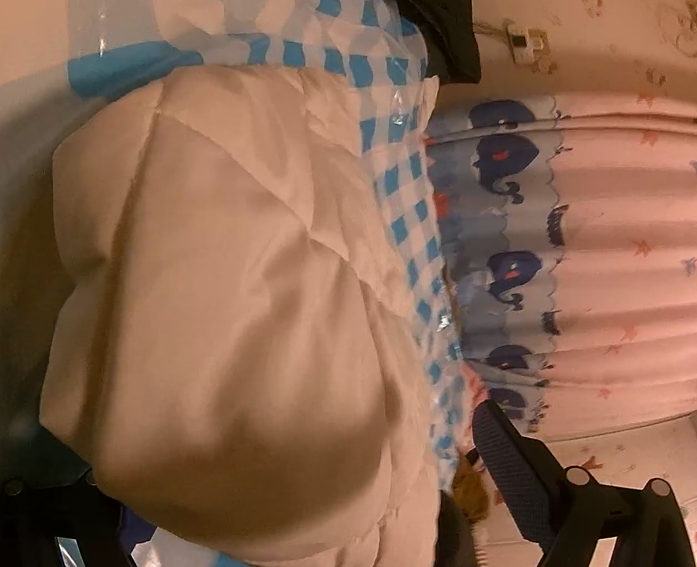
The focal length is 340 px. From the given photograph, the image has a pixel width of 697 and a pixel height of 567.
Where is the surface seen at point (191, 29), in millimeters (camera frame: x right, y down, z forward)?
(-74, -126, 121)

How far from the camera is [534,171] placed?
98.4 centimetres

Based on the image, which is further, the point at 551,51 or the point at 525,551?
the point at 525,551

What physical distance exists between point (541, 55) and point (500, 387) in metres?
1.45

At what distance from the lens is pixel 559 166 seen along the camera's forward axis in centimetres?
94.9

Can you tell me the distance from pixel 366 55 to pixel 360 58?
1.5cm

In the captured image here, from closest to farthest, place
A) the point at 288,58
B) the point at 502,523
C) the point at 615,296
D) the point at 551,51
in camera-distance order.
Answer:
the point at 288,58, the point at 551,51, the point at 615,296, the point at 502,523

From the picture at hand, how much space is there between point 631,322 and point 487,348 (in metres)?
0.70

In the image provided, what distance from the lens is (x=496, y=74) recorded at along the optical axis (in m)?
0.92

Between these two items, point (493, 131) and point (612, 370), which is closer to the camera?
point (493, 131)

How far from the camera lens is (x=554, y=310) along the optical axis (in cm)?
120.7

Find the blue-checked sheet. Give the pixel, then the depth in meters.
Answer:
(393, 180), 0.646 meters

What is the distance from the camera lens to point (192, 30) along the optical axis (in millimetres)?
122

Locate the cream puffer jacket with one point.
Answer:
(227, 307)

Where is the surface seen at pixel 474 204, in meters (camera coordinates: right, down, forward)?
(0.425, -0.270, 1.090)

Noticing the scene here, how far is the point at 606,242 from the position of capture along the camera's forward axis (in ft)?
3.37

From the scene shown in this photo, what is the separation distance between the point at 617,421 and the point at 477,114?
1.88m

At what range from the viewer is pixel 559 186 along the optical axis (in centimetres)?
98.6

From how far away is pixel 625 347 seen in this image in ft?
3.93
